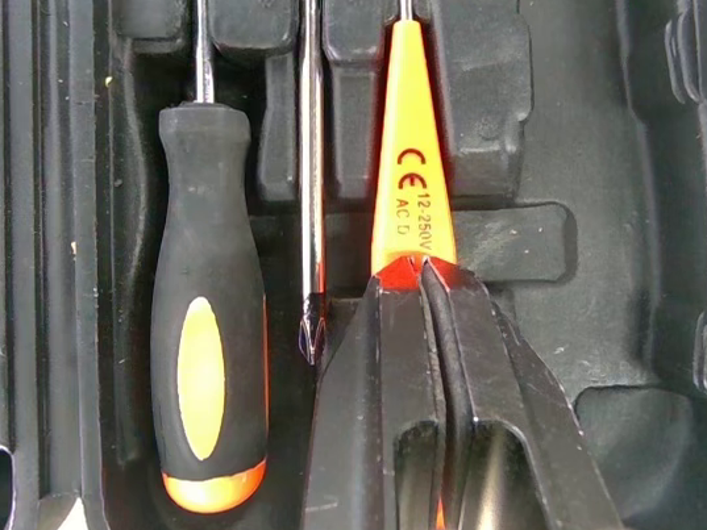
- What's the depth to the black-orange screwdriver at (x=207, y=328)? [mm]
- 101 mm
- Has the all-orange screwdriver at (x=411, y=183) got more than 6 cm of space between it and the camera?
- yes
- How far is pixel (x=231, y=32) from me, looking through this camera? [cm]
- 10.3 cm
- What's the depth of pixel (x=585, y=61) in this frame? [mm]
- 120 mm
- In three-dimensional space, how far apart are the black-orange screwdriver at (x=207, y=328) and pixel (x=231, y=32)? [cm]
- 5.8 cm
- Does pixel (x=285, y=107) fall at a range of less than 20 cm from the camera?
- yes
